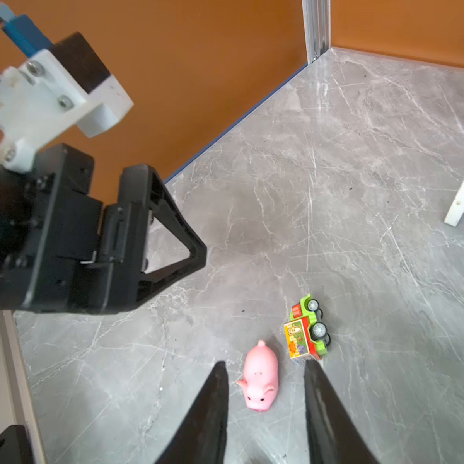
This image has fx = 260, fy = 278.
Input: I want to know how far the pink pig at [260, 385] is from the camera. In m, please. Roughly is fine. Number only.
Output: 0.22
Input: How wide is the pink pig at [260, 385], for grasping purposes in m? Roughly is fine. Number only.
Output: 0.03
